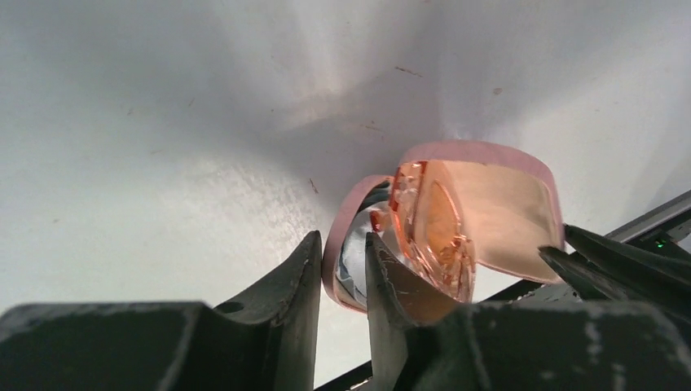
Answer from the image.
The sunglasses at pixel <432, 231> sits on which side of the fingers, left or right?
right

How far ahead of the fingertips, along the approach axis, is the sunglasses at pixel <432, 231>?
roughly 1.5 cm

